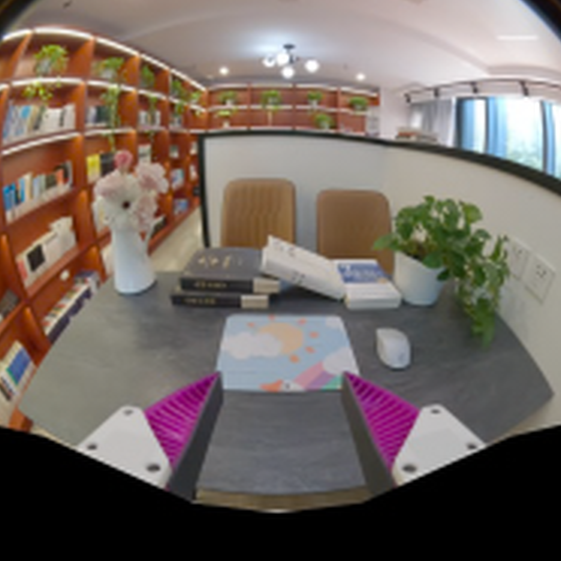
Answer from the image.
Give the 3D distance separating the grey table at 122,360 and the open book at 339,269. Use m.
0.585 meters

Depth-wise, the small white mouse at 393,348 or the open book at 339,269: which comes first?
the small white mouse

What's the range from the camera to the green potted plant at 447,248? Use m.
0.478 meters

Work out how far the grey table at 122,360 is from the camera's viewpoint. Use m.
0.440 meters

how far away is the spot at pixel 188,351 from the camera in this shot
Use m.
0.482 meters

